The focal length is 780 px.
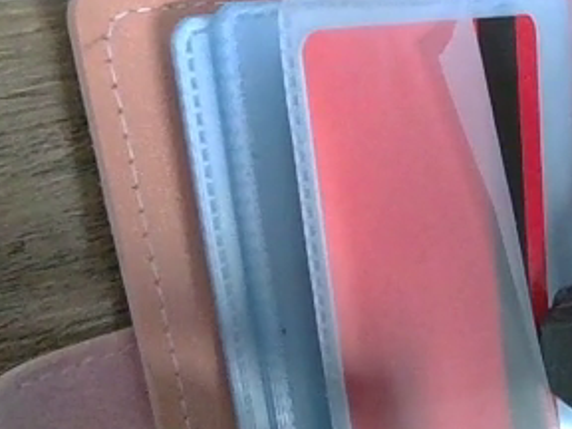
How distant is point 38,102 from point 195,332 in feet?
0.107

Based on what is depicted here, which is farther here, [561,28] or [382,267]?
[561,28]

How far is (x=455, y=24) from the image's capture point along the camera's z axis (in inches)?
4.01

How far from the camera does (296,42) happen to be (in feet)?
0.283

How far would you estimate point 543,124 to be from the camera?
0.121m

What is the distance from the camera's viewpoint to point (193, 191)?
3.81 inches

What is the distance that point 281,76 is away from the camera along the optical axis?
0.295ft

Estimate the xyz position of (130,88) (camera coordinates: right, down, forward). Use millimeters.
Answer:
(-18, -15, 96)

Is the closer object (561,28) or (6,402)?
(6,402)

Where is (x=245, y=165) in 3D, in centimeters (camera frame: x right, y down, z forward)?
(-0.4, -0.6, 9.1)

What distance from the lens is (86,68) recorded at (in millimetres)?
95

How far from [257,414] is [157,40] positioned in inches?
1.87

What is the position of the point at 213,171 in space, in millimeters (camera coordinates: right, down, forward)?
(-8, -5, 91)

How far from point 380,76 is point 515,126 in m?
0.033

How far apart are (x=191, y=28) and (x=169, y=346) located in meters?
0.039

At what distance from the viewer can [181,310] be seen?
9.9 cm

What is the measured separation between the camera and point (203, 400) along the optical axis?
9.9 centimetres

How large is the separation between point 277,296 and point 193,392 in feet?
0.053

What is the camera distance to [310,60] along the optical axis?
87mm

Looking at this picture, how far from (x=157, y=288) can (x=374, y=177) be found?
0.030 m
